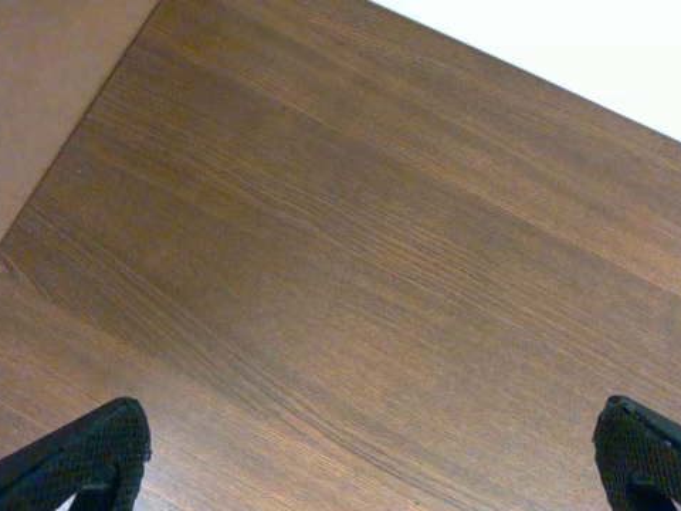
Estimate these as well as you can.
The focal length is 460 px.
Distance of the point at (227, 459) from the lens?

around 420 millimetres

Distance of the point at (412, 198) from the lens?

around 450 millimetres

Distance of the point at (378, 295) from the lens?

around 436 millimetres

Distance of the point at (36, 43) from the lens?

around 505 millimetres

